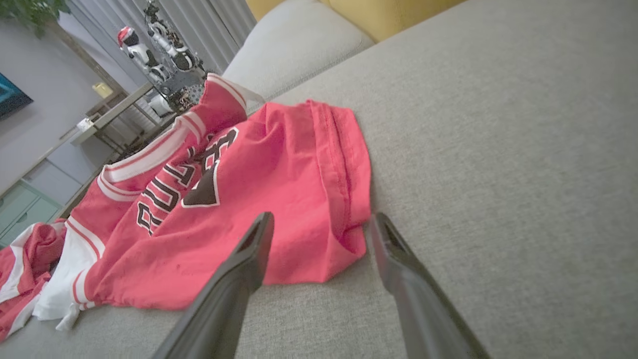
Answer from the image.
Compute the depth of the jersey at (239, 199) in camera coordinates. Measure in mm. Digits only.

216

Tell me if point (590, 321) is nearer to the camera than 50 mm. Answer yes or no.

no

What's the camera depth reading for point (133, 116)? Measure in mm. Digits only.

2878

From the camera's point of view, is point (563, 33) or point (399, 45) farther away?

point (399, 45)

Tell me the distance between the camera and point (157, 325). Measure in mm. Digits only.

189

